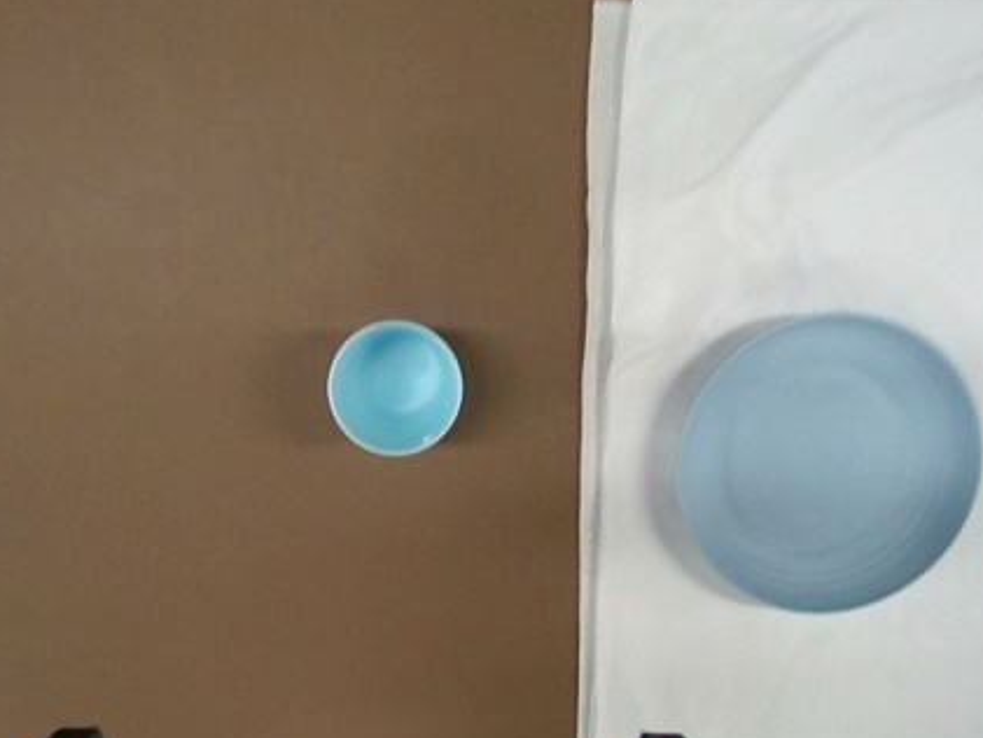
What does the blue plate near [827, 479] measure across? 19.8 cm
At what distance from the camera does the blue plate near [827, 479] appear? 59.6 cm
